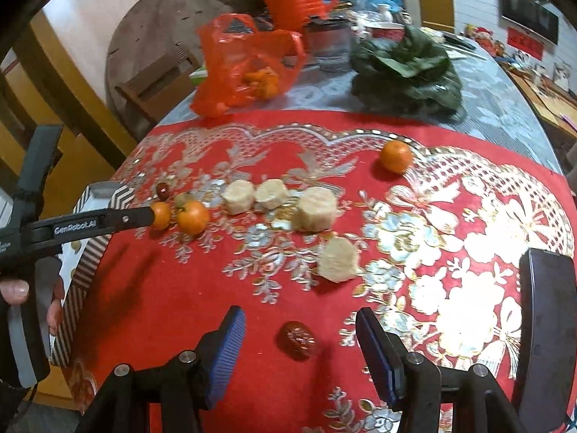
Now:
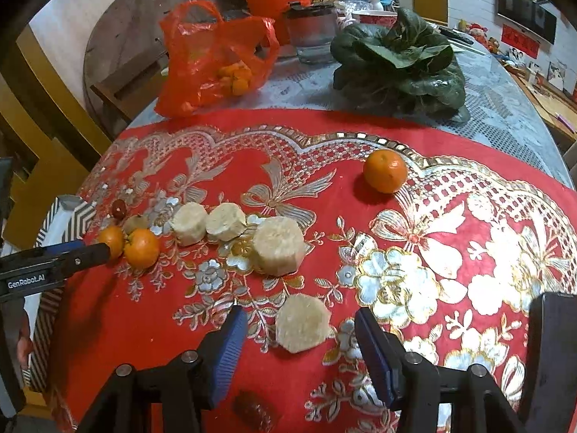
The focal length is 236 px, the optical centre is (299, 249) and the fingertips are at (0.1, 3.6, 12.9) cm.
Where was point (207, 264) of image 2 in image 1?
[255, 227]
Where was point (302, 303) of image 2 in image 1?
[340, 244]
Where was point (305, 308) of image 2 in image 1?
[343, 248]
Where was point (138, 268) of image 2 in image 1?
[189, 234]
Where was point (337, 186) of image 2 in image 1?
[359, 169]
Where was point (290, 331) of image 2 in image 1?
[331, 265]
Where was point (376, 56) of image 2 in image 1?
[386, 67]
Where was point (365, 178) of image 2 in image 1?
[381, 163]
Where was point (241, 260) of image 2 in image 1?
[285, 222]
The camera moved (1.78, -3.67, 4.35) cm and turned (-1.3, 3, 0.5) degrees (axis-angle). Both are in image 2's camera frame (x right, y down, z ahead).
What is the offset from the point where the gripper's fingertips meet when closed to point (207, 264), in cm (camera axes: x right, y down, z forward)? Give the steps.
Match in image 1: (255, 227)
Lens distortion: small
With the camera's turn undone = (255, 227) rotated by (1.3, -3, -0.5) degrees = (242, 222)
Shift in y = 222 − 264 = -42 px
Pixels from centre = 222 − 249 = -27 px
Depth = (focal length × move down − pixels from centre × move ahead) ÷ shift = (236 × (-3.67) − (-27) × 4.35) ÷ (-42) = (-866.12 − (-117.45)) ÷ (-42) = -748.67 ÷ (-42) = 17.8 cm
Right of the camera ≈ -7.3 cm
Down from the camera ≈ 1.2 cm
From the fingertips = (right, down, depth) − fingertips = (-7.3, 1.2, 17.8) − (0.1, 3.6, 12.9) = (-7.4, -2.4, 4.9) cm
If I closed now, would that point be between the fingertips? no
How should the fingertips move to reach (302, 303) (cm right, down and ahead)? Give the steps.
Match in image 1: (340, 244)
Lens distortion: small
With the camera's turn undone = (340, 244) rotated by (1.3, -3, -0.5) degrees = (327, 238)
Shift in y = 238 − 303 = -65 px
Pixels from centre = 238 − 249 = -11 px
Depth = (focal length × move down − pixels from centre × move ahead) ÷ shift = (236 × (-3.67) − (-11) × 4.35) ÷ (-65) = (-866.12 − (-47.85)) ÷ (-65) = -818.27 ÷ (-65) = 12.6 cm
Right of the camera = (x − centre x) × depth ÷ focal length = (302 − 299) × 12.6 ÷ 236 = 0.2 cm
Down from the camera = (y − centre y) × depth ÷ focal length = (303 − 249) × 12.6 ÷ 236 = 2.9 cm
From the fingertips = (right, down, depth) − fingertips = (0.2, 2.9, 12.6) − (0.1, 3.6, 12.9) = (0.1, -0.7, -0.3) cm
If I closed now, would that point be between the fingertips? yes
